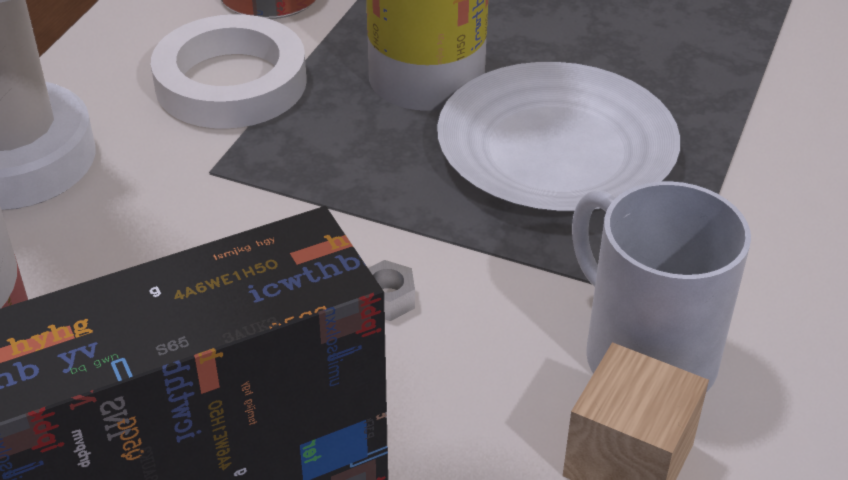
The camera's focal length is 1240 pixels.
Q1. quick q: the plate @ (x=557, y=134) farther from cam than the cube @ (x=633, y=419)? (yes/no)
A1. Yes

Q2. Let me check the distance from the cube @ (x=633, y=419) to the plate @ (x=557, y=134).
A2. Around 302 mm

Q3. Determine whether the point at (x=272, y=35) is positioned farther from the camera than the nut @ (x=398, y=282). (yes/no)
A3. Yes

